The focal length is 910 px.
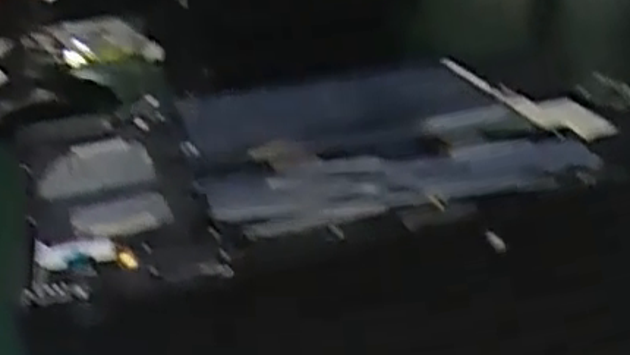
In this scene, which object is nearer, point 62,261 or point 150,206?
point 62,261

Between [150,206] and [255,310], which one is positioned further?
[150,206]

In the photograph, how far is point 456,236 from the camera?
29.1 cm

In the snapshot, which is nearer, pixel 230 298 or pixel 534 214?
pixel 230 298

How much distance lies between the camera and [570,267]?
308 mm

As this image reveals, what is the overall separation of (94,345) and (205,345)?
3.3cm

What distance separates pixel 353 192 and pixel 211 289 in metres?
0.067

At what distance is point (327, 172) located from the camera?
0.325 metres

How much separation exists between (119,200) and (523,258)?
0.452ft

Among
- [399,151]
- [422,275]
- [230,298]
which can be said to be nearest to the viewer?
[230,298]

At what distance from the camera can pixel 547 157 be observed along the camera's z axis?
33.0 centimetres

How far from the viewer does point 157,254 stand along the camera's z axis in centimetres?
28.3

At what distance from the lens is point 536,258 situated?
303 mm

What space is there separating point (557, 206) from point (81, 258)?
15.5 cm

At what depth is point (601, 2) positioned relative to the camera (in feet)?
3.851

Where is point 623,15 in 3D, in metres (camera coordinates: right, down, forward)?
(0.397, -0.208, 1.186)

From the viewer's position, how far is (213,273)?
0.273 meters

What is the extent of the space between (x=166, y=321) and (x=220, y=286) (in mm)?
20

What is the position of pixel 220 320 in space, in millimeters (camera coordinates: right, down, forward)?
(-28, 43, 272)

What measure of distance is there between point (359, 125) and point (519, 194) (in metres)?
0.084

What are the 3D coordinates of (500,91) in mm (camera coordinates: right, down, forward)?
(77, -36, 383)

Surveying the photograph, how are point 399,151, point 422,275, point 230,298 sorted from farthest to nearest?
point 399,151 > point 422,275 > point 230,298

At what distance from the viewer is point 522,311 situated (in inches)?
12.15
